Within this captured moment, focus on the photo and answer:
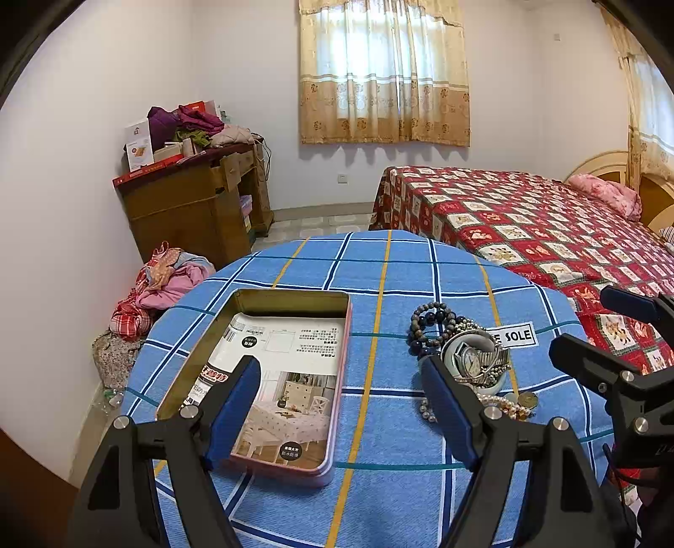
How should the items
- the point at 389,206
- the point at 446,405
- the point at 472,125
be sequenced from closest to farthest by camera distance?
the point at 446,405 < the point at 389,206 < the point at 472,125

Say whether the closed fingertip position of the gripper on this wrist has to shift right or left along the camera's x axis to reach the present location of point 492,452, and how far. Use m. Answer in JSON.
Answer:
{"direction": "right", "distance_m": 0.041}

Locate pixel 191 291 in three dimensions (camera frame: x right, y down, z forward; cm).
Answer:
(-24.6, 0.0, 37.8)

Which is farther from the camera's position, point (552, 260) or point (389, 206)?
point (389, 206)

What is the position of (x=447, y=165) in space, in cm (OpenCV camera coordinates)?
(99.8, -116.6, 206.8)

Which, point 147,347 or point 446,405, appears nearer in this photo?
point 446,405

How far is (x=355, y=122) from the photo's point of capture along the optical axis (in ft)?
5.834

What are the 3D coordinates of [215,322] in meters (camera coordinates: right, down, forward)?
(-0.140, 0.036, 0.266)

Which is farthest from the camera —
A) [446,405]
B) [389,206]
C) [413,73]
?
[413,73]

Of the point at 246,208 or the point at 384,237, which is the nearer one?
the point at 384,237

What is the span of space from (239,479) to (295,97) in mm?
2316

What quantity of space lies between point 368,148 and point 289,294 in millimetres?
2105

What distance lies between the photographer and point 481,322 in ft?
0.959

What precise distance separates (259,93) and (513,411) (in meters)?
2.390

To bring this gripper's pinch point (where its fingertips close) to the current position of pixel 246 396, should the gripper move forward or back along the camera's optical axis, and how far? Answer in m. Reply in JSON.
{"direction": "back", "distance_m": 0.039}

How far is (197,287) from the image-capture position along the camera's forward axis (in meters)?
0.387

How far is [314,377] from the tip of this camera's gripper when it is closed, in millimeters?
135

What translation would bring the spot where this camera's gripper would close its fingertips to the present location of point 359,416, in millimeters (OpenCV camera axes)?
(18, 78, 84)

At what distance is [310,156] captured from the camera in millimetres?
2001

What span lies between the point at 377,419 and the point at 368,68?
2299mm

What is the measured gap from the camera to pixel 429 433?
0.191 m

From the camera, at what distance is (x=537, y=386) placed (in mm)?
199

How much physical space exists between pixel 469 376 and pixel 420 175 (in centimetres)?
108.8

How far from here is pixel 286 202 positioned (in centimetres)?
224.3

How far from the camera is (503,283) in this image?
32.7cm

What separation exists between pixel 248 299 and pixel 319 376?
14.1cm

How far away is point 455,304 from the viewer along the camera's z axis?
0.323 metres
